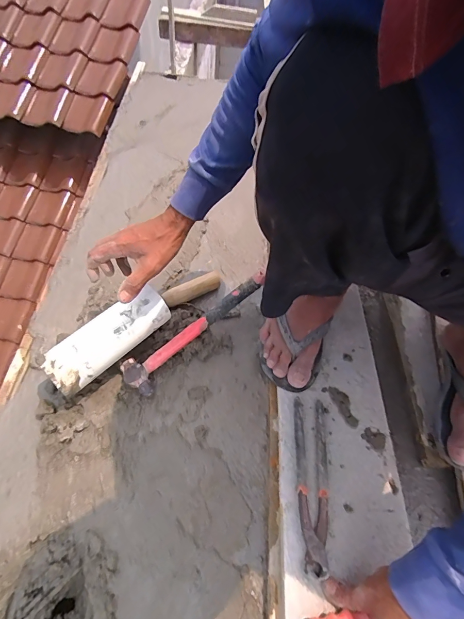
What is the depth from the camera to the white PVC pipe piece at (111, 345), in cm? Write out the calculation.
Edge pixels: (50, 380), (161, 297)
Physical size across the view ≈ 22.1 cm
Apparent size = √((161 − 50)² + (380 − 297)²) = 139 px
Focal length ≈ 340 px
Depth = focal length × physical size / apparent size = 340 × 22.1 / 139 = 54.1 cm
